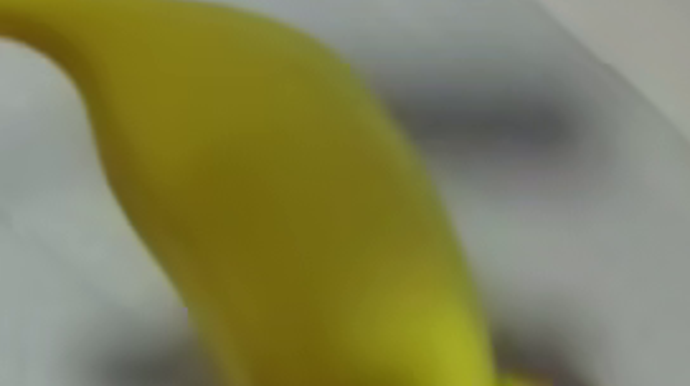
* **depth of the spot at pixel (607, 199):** 379 millimetres
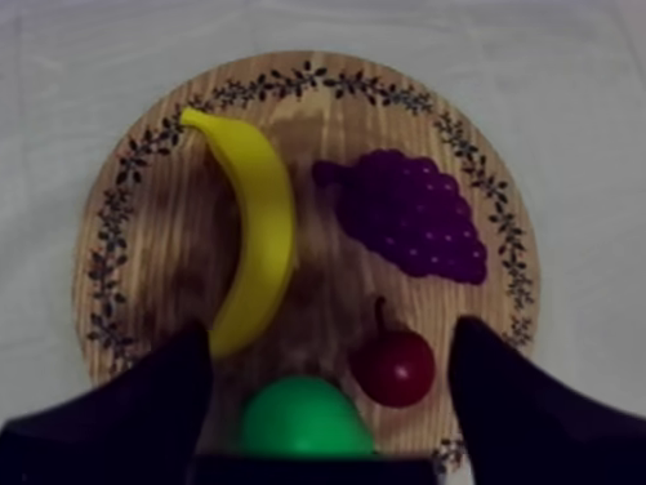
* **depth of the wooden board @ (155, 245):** 286 millimetres
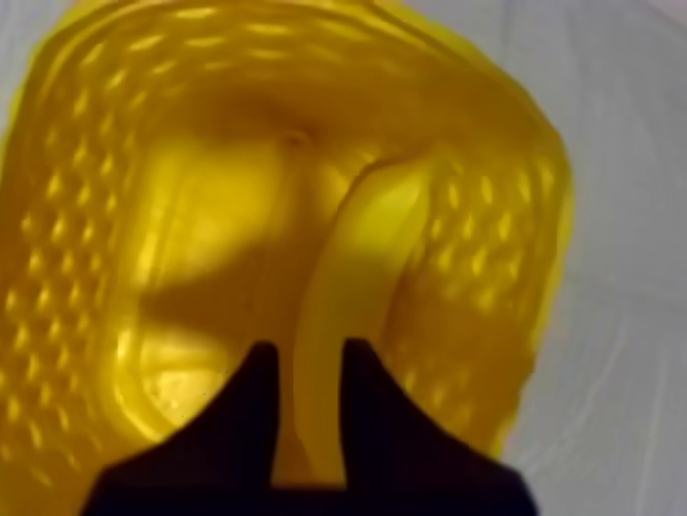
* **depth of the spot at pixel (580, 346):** 282 millimetres
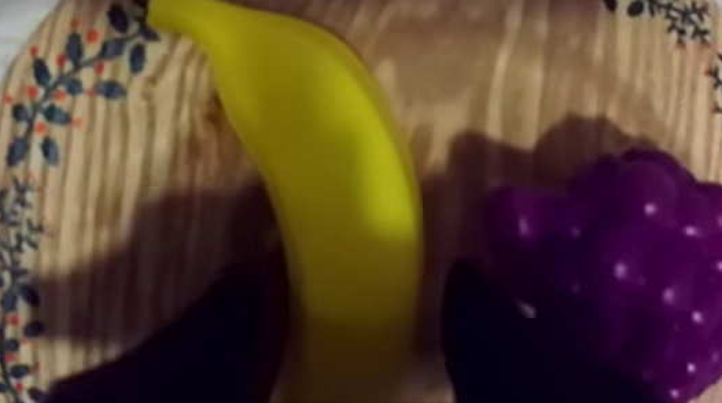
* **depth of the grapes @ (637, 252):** 109 millimetres
